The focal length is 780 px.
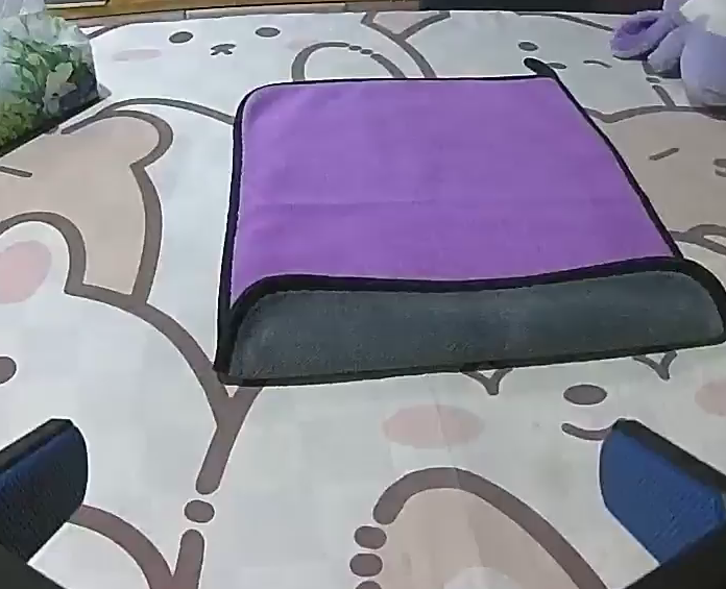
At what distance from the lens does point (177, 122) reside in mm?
599

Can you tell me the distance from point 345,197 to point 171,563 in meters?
0.277

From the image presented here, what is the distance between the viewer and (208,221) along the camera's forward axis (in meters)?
0.502

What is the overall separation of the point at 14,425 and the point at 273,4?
1.976m

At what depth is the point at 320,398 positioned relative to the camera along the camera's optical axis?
394mm

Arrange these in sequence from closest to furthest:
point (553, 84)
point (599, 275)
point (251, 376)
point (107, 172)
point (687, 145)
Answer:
point (251, 376) < point (599, 275) < point (107, 172) < point (687, 145) < point (553, 84)

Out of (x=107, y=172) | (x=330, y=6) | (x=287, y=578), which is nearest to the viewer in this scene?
(x=287, y=578)

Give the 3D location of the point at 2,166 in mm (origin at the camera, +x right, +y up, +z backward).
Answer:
(-278, 96, -550)

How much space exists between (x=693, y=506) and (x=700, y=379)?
1.083 feet

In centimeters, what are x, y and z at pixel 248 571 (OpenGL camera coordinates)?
(-4.8, -12.0, -31.9)

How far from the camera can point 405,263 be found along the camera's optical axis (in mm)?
470

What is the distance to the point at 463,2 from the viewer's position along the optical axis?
137.3 centimetres

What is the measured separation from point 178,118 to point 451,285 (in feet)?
0.986

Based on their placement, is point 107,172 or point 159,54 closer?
point 107,172

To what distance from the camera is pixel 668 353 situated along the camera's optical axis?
16.58 inches

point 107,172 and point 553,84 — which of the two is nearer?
point 107,172

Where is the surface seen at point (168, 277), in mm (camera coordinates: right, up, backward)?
(-117, 9, -460)

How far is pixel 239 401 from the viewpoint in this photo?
1.282ft

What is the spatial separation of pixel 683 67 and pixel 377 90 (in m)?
0.279

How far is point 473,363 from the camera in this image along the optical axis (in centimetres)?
41.2

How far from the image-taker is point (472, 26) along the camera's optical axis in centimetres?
75.9

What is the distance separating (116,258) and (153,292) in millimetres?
43

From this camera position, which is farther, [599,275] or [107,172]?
[107,172]
